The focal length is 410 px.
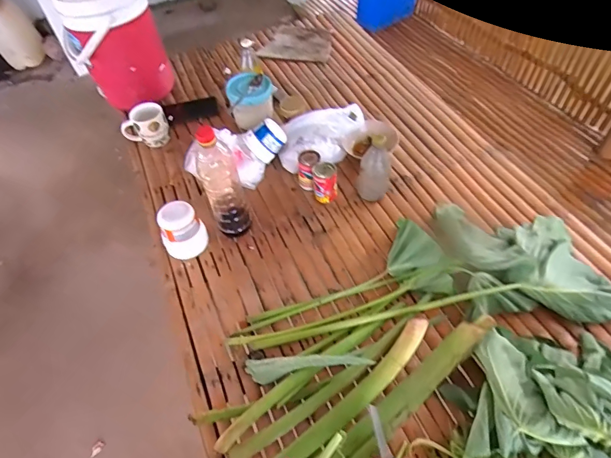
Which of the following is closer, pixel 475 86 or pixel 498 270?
pixel 498 270

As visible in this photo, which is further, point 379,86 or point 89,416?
point 89,416

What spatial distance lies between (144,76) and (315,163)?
61.7cm

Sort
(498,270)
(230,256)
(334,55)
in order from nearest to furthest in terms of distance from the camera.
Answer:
(498,270) < (230,256) < (334,55)

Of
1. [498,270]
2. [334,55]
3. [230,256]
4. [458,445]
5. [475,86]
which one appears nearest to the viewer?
[458,445]

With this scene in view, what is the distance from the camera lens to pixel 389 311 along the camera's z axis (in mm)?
780

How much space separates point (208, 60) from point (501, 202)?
998 millimetres

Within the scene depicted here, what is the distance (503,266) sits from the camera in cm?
78.1

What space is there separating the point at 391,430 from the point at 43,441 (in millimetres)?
1401

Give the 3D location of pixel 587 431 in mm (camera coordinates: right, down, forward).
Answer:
(352, 252, 511)

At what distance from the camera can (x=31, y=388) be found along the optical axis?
1451 mm

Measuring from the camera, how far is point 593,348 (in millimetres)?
702

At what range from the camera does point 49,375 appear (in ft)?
4.818

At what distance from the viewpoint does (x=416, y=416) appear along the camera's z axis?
2.186 feet

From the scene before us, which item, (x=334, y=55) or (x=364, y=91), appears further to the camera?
(x=334, y=55)

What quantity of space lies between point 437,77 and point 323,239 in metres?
1.483

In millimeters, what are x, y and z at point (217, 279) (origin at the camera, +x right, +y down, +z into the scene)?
(-187, 107, 872)

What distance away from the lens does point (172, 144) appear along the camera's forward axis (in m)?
1.147

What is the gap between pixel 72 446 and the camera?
4.750ft

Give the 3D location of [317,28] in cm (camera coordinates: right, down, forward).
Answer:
(4.2, -70.0, 143.3)

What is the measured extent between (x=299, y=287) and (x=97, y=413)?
1.114 m

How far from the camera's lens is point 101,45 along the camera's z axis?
105.7 cm

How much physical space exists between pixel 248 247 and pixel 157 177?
0.375 meters
